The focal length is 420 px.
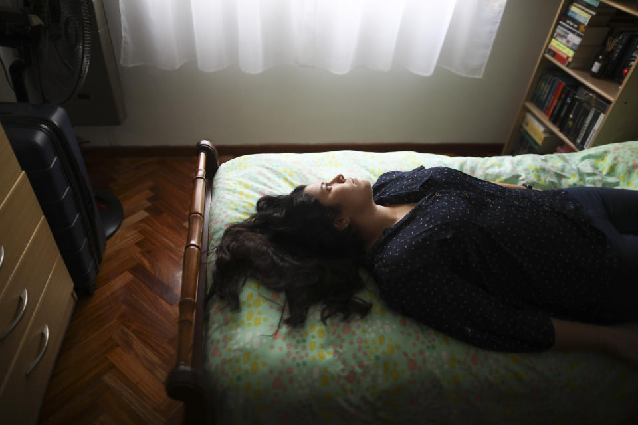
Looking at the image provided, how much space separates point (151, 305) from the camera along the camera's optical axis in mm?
1646

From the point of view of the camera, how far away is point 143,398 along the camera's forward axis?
4.46 ft

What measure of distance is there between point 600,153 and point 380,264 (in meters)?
1.18

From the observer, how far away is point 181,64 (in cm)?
212

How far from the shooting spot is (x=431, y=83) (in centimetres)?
243

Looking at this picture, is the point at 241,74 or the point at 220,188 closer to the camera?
the point at 220,188

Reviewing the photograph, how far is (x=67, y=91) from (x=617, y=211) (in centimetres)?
201

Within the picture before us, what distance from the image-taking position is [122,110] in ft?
7.27

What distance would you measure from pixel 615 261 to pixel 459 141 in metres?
1.63

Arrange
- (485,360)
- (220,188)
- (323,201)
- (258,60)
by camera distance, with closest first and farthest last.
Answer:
1. (485,360)
2. (323,201)
3. (220,188)
4. (258,60)

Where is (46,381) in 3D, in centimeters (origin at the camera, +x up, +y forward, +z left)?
(-54, 134, 87)

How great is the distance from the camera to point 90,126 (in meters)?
2.34

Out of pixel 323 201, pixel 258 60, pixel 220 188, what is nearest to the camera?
pixel 323 201

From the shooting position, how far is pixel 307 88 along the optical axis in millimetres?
2348

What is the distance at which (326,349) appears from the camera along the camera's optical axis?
104cm

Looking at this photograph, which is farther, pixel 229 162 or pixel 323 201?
pixel 229 162

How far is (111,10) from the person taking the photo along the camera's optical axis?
1.99 metres

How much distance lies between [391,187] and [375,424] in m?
0.75

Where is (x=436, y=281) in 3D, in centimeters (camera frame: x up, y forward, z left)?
(-18, 108, -30)

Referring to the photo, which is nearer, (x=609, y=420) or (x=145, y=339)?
(x=609, y=420)

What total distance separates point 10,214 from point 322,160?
3.38ft

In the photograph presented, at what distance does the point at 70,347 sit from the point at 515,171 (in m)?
1.78

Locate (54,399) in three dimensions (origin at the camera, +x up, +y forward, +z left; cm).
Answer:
(-60, 134, 85)
